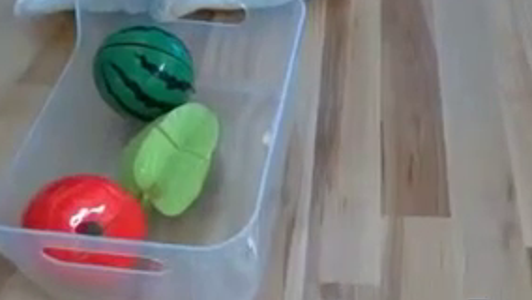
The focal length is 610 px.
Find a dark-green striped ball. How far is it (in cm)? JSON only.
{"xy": [141, 62], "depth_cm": 36.2}
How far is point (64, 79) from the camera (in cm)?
42.5
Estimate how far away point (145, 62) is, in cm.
36.3
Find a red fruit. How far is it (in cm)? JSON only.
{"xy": [83, 203], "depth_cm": 30.0}
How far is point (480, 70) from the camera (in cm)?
45.6
